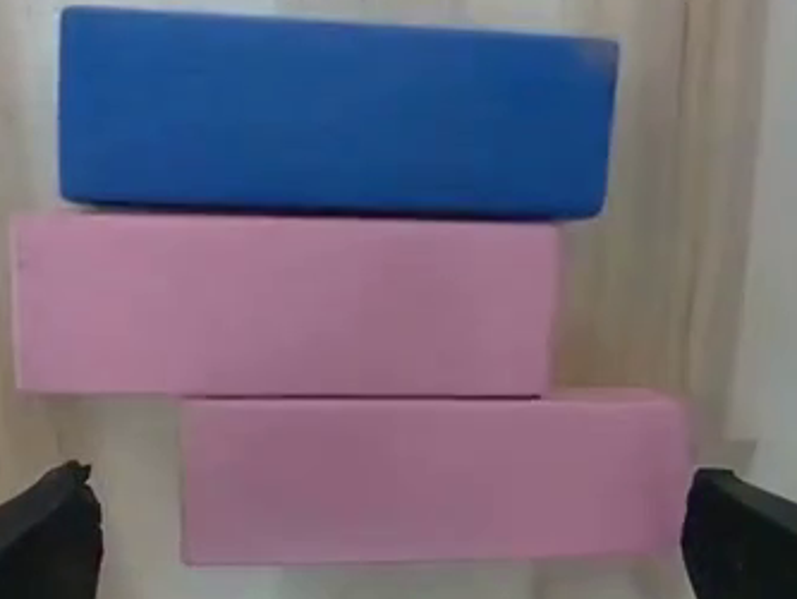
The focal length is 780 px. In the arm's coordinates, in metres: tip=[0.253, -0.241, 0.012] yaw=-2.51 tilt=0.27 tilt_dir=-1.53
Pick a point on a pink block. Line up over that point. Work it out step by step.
Pink block: at (283, 307)
Spot straight below the gripper: (397, 499)
Error right in the image ≈ -0.017 m
Error up in the image ≈ 0.028 m
Image right, in the arm's axes = (cos(yaw), sin(yaw)) = (cos(-2.51), sin(-2.51)) = (-0.807, -0.590)
Image up, in the arm's axes = (-sin(yaw), cos(yaw)) = (0.590, -0.807)
Move = error right · image right + error up · image up = -0.017 · (-0.807, -0.590) + 0.028 · (0.590, -0.807) = (0.030, -0.013) m
Goal = tip + move = (0.253, -0.241) + (0.030, -0.013) = (0.283, -0.254) m
Length of the move = √(0.030² + (-0.013)²) = 0.033 m
Already lined up (within 0.02 m)? 0.033 ≥ 0.02, so no
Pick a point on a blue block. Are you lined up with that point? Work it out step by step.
Blue block: at (338, 113)
Spot straight below the gripper: (397, 499)
Error right in the image ≈ -0.008 m
Error up in the image ≈ 0.053 m
Image right, in the arm's axes = (cos(yaw), sin(yaw)) = (cos(-2.51), sin(-2.51)) = (-0.807, -0.590)
Image up, in the arm's axes = (-sin(yaw), cos(yaw)) = (0.590, -0.807)
Move = error right · image right + error up · image up = -0.008 · (-0.807, -0.590) + 0.053 · (0.590, -0.807) = (0.038, -0.038) m
Goal = tip + move = (0.253, -0.241) + (0.038, -0.038) = (0.291, -0.279) m
Length of the move = √(0.038² + (-0.038)²) = 0.054 m
Lined up (within 0.02 m)? 0.054 ≥ 0.02, so no
